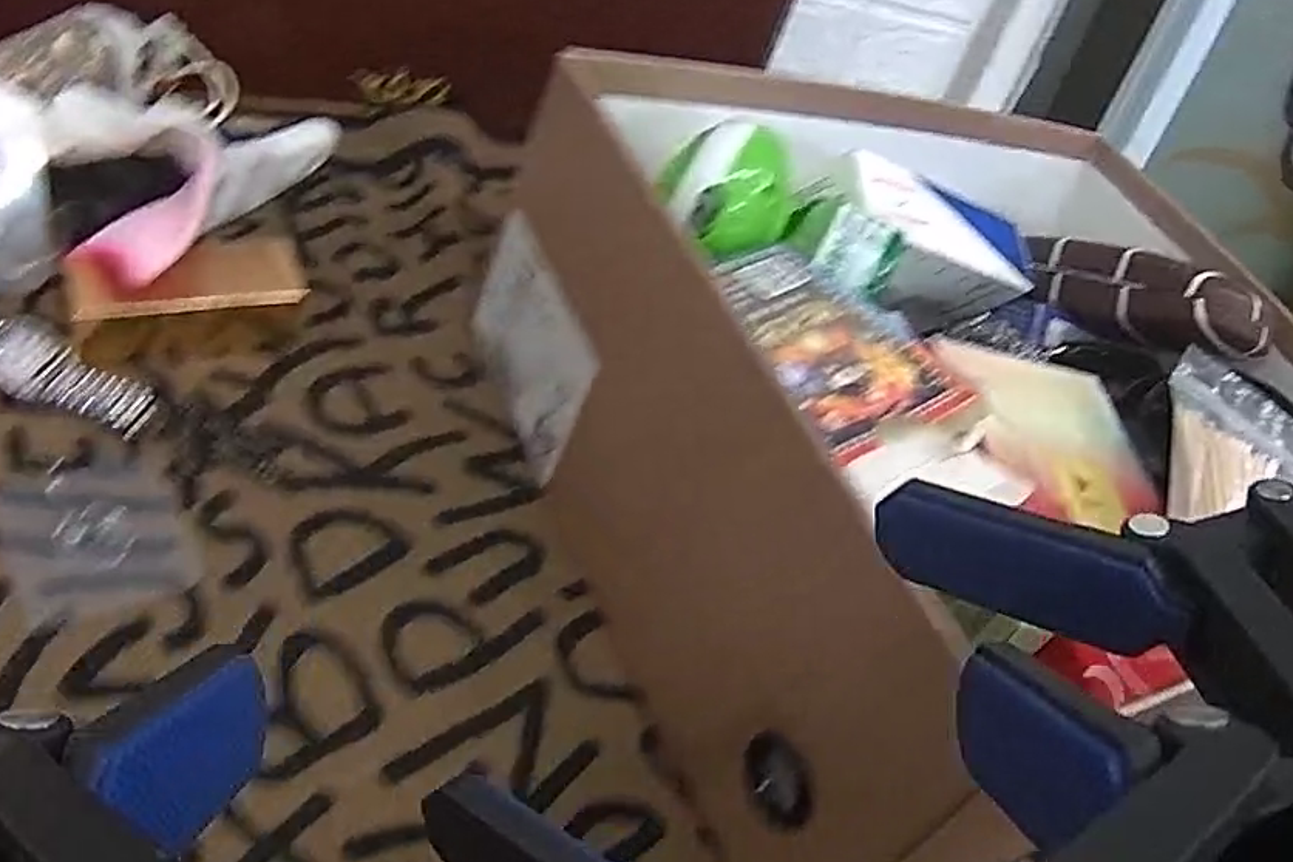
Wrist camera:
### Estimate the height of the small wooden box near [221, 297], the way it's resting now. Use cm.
It stands 2.4 cm high.

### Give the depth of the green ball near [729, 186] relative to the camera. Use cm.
Estimated at 35.2 cm.

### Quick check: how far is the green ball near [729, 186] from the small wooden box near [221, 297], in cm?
~16.9 cm

